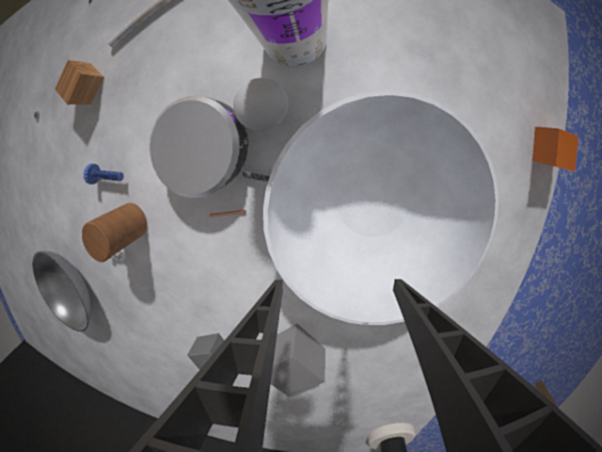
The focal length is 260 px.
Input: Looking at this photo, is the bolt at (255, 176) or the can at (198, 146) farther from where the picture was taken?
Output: the bolt
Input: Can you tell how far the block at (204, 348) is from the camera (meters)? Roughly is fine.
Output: 0.28 m
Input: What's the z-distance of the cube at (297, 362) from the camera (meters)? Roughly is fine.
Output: 0.24 m
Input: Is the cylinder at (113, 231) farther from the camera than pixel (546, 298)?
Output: nope
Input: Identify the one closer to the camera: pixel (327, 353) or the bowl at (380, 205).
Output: the bowl at (380, 205)
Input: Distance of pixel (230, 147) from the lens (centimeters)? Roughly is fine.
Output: 19 cm
